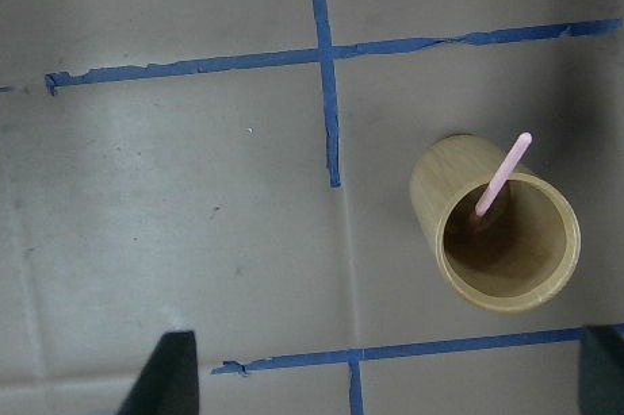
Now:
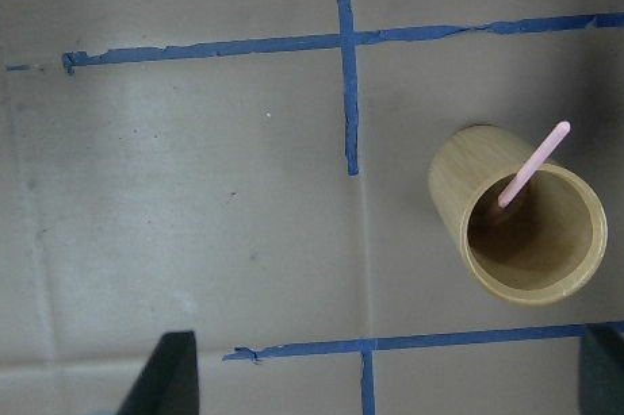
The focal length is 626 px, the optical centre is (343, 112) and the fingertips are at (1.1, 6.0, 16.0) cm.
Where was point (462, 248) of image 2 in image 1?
[438, 257]
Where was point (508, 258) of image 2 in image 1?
[487, 266]
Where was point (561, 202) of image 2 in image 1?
[536, 209]
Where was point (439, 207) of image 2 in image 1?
[419, 217]
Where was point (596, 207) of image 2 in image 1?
[568, 213]
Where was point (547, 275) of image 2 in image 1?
[524, 282]
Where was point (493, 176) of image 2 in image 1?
[466, 186]
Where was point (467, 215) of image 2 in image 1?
[442, 225]
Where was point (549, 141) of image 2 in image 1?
[515, 151]
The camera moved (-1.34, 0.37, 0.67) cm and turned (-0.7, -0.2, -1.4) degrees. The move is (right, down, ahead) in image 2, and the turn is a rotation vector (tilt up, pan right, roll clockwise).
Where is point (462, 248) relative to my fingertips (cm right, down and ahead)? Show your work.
Match in image 1: (438, 257)
Lens distortion: small
With the camera's turn undone = (438, 257) rotated by (0.7, 0.2, 1.4) degrees = (436, 251)
Parallax in x = 436 - 462 = -26 px
Pixels from centre = 436 - 343 = 93 px
Depth = (focal length × move right - pixels from centre × move ahead) / parallax = (626 × (-1.34) - 93 × 0.67) / (-26) = (-838.84 - 62.31) / (-26) = -901.15 / (-26) = 34.7 cm
Right of the camera = (x - centre x) × depth / focal length = (462 - 343) × 34.7 / 626 = 6.6 cm
Down from the camera = (y - centre y) × depth / focal length = (248 - 112) × 34.7 / 626 = 7.5 cm
From the fingertips = (right, down, depth) - fingertips = (6.6, 7.5, 34.7) - (1.1, 6.0, 16.0) = (5.5, 1.5, 18.7) cm
Would closing now pinch that exact spot? no
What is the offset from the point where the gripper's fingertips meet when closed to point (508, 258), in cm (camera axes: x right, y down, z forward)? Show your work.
Match in image 1: (487, 266)
Lens distortion: small
With the camera's turn undone = (487, 266) rotated by (0.7, 0.2, 1.4) degrees = (485, 262)
Parallax in x = 485 - 508 = -23 px
Pixels from centre = 485 - 343 = 142 px
Depth = (focal length × move right - pixels from centre × move ahead) / parallax = (626 × (-1.34) - 142 × 0.67) / (-23) = (-838.84 - 95.14) / (-23) = -933.98 / (-23) = 40.6 cm
Right of the camera = (x - centre x) × depth / focal length = (508 - 343) × 40.6 / 626 = 10.7 cm
Down from the camera = (y - centre y) × depth / focal length = (258 - 112) × 40.6 / 626 = 9.5 cm
From the fingertips = (right, down, depth) - fingertips = (10.7, 9.5, 40.6) - (1.1, 6.0, 16.0) = (9.6, 3.5, 24.6) cm
Would closing now pinch that exact spot? no
